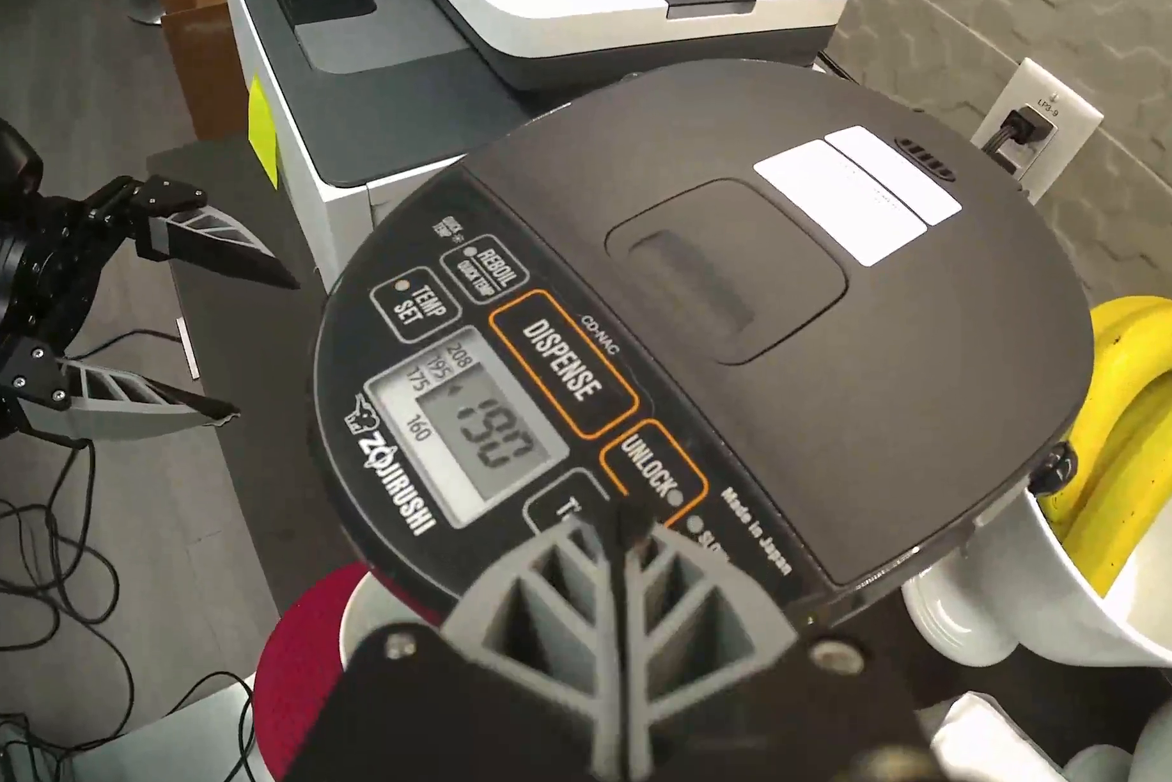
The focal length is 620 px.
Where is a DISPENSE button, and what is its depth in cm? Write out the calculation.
Pixel: (564, 363)
Endpoints: (536, 385), (593, 340)
Size in pixels = sqrt((593 - 536)**2 + (385 - 340)**2) = 73 px
Real size ~ 1.9 cm
Depth = focal length * real size / size in pixels = 620 * 1.9 / 73 = 16.1 cm
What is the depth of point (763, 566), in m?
0.138
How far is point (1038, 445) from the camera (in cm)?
17.4
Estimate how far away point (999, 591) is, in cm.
36.1
